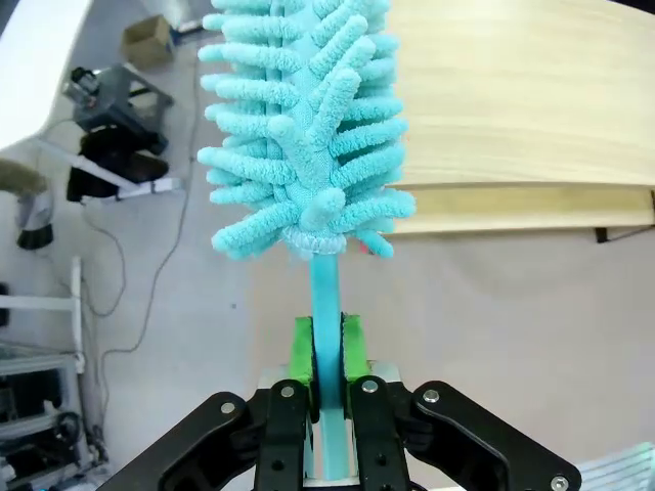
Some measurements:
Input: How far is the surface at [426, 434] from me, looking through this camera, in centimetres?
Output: 9.6cm
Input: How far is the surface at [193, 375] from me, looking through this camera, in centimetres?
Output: 145.6cm
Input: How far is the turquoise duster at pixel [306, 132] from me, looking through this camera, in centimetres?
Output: 9.7cm
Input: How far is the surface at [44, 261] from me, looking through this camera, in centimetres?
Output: 166.0cm
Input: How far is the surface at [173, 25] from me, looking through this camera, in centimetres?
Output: 168.0cm
